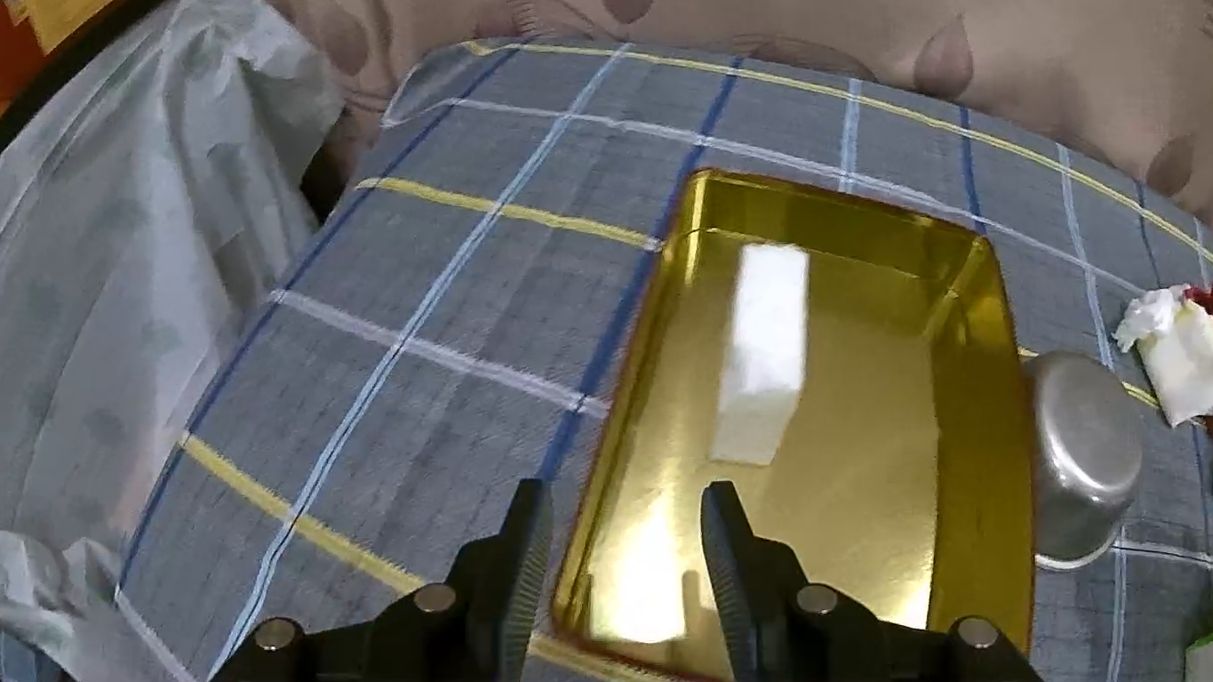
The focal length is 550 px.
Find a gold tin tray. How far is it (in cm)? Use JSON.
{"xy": [897, 486], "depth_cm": 22.2}
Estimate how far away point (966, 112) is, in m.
0.379
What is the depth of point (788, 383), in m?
0.180
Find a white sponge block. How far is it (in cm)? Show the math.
Position in the image: (764, 362)
Edges: (725, 349), (804, 360)
Span in pixels = sqrt((804 - 725)^2 + (360 - 349)^2) = 80 px
Actual span: about 2.9 cm
Distance = focal length * actual span / span in pixels = 550 * 2.9 / 80 = 19.9 cm
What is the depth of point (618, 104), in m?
0.391
